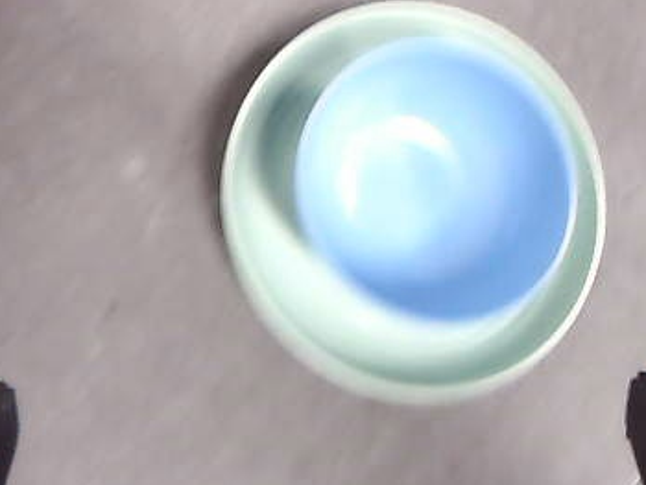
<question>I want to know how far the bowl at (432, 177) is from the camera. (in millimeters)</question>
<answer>Around 441 mm.</answer>
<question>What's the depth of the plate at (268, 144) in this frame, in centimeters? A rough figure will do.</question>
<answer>That's 42 cm.</answer>
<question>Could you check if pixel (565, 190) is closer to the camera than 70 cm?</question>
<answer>yes</answer>
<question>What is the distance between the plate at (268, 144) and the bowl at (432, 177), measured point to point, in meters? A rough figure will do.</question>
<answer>roughly 0.09 m</answer>
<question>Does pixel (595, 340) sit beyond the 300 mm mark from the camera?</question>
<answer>yes</answer>
